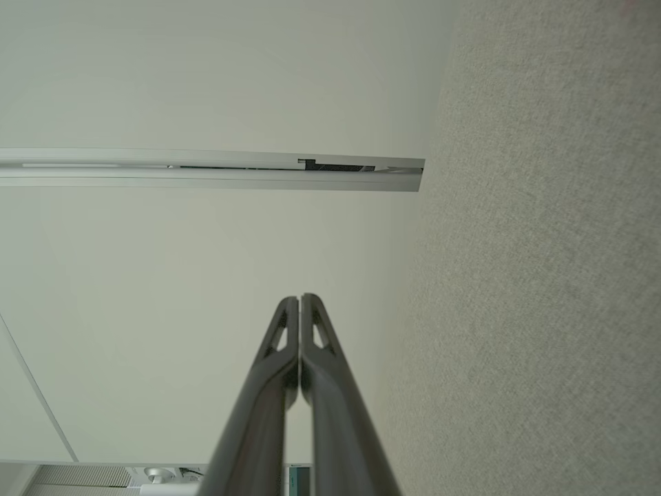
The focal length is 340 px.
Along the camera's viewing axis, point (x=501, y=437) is 22.1 centimeters out.
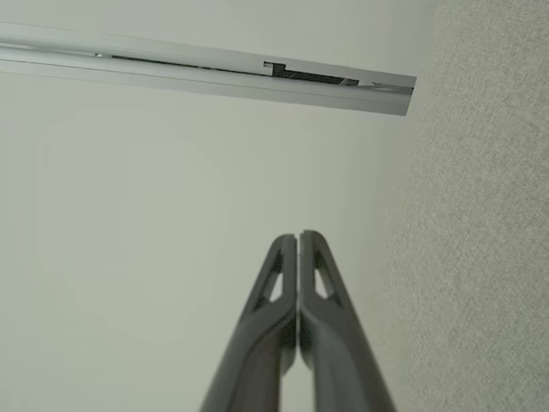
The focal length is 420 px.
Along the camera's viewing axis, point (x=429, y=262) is 29.6 centimeters out.
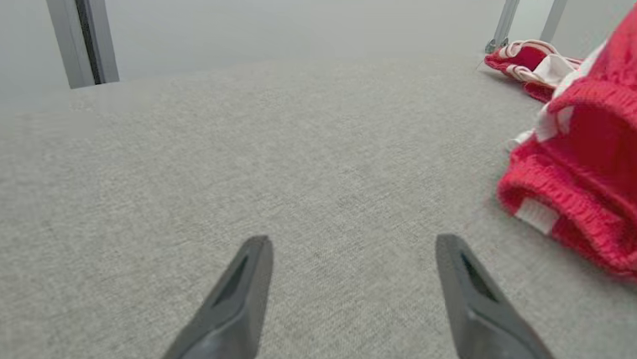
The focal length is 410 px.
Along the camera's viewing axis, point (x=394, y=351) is 14.3 centimeters out.
